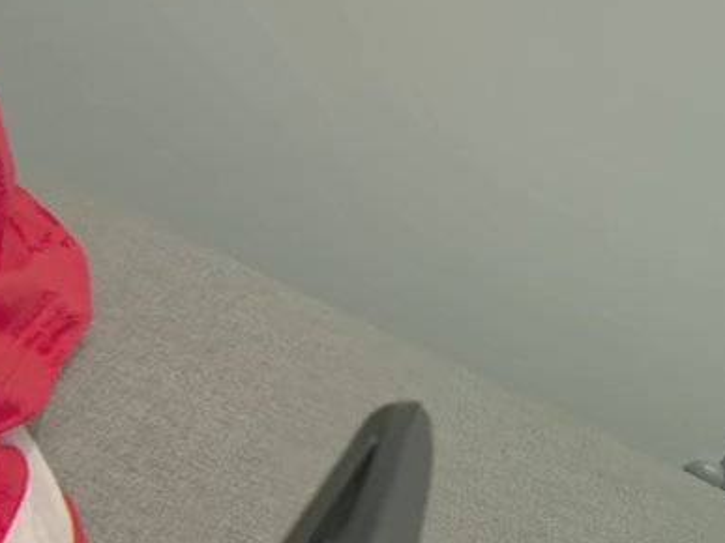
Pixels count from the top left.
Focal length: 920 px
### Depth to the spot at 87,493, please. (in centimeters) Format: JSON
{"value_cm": 30.2}

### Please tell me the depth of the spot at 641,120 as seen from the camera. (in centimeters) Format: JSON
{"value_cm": 66.4}

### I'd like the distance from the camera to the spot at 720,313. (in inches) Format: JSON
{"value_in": 27.9}

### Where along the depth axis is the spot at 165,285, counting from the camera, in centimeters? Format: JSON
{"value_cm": 43.6}

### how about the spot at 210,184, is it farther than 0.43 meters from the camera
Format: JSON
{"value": true}

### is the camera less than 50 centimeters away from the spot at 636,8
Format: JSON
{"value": false}

